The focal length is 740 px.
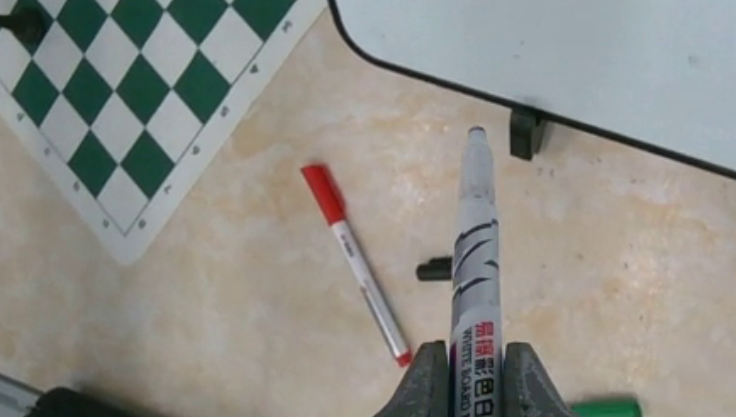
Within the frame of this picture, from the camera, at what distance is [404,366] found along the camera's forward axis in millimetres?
469

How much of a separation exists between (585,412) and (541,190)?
131mm

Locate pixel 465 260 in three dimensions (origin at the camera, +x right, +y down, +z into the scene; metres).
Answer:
(0.021, 0.011, 0.153)

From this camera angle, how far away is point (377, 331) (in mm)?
477

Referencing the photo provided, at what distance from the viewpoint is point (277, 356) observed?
0.519 m

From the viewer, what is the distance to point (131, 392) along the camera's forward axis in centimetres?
59.1

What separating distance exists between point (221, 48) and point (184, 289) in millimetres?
172

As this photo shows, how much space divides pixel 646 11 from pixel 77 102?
1.428ft

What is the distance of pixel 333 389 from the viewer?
498 mm

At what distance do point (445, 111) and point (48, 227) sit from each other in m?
0.346

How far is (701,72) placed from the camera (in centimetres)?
30.3

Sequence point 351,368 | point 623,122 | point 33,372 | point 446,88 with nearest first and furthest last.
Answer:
1. point 623,122
2. point 446,88
3. point 351,368
4. point 33,372

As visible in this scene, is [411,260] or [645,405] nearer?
[645,405]

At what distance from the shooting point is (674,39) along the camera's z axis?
0.299m

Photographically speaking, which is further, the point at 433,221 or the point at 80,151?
the point at 80,151

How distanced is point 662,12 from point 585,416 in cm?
22.8

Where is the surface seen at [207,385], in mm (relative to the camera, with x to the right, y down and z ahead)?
(-113, 129, 553)

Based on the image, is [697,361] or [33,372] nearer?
[697,361]

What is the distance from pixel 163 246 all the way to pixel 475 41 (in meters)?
0.294

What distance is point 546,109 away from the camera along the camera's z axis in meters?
0.383

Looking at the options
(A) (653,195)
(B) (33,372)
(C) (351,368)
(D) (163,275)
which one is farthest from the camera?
(B) (33,372)

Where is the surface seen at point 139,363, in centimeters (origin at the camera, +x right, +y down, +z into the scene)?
(-16.8, 11.8, 58.4)

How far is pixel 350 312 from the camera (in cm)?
48.7
